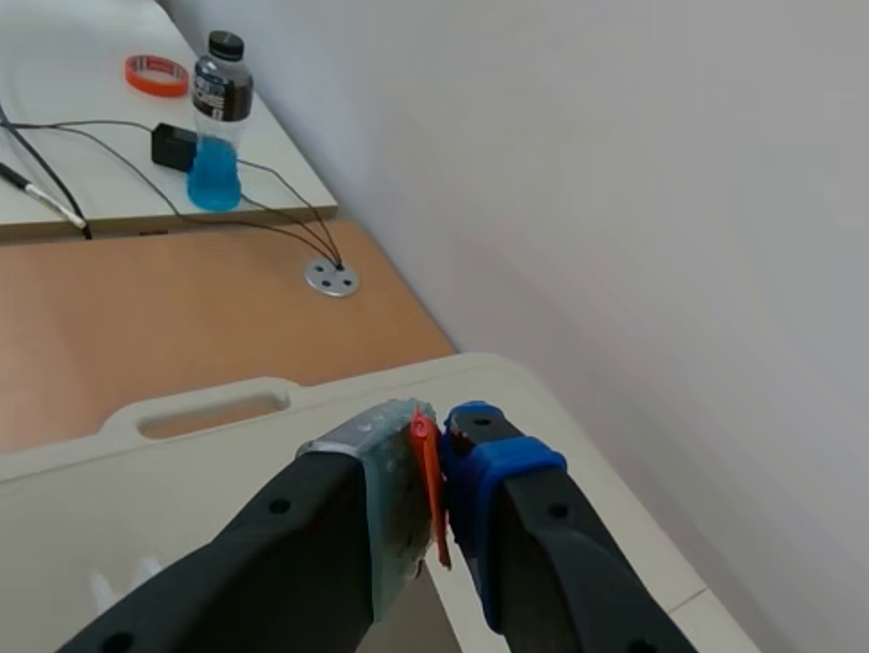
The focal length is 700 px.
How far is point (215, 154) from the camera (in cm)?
91.6
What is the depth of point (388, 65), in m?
0.910
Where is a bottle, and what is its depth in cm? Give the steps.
Position in the image: (224, 84)
Edge pixels: (217, 210), (225, 31)
Apparent size = sqrt((225 - 217)^2 + (210 - 31)^2) = 179 px
Actual size: about 22.6 cm
Depth = focal length * actual size / apparent size = 700 * 22.6 / 179 = 88.4 cm
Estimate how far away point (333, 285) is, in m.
0.943
